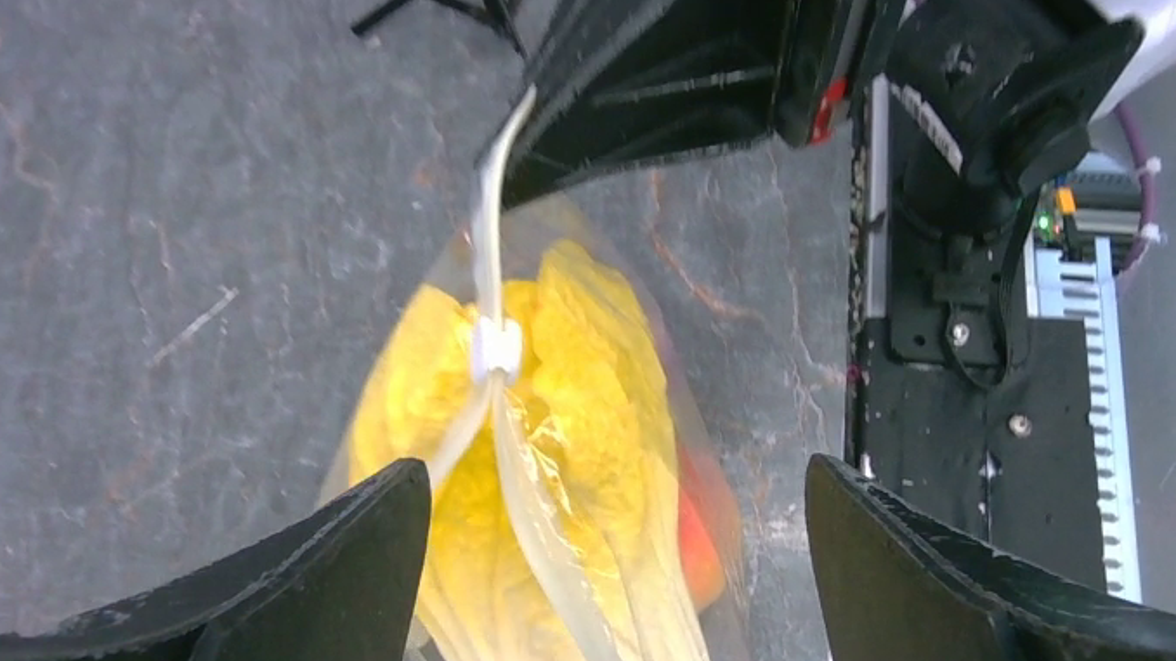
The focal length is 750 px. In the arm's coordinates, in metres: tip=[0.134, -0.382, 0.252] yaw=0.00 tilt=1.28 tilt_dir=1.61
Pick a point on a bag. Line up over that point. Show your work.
Bag: pixel (491, 370)
Going straight down, the gripper lands at: (647, 532)
Gap right in the image ≈ -0.032 m
Gap up in the image ≈ 0.030 m
Image right, in the arm's axes = (cos(yaw), sin(yaw)) = (cos(0.00), sin(0.00)) = (1.000, 0.000)
Image up, in the arm's axes = (-sin(yaw), cos(yaw)) = (0.000, 1.000)
Move = gap right · image right + gap up · image up = -0.032 · (1.000, 0.000) + 0.030 · (0.000, 1.000) = (-0.032, 0.030) m
Goal = tip + move = (0.134, -0.382) + (-0.032, 0.030) = (0.102, -0.352) m
Length of the move = √((-0.032)² + 0.030²) = 0.044 m
Lined up to begin with (within 0.02 m)? 0.044 ≥ 0.02, so no
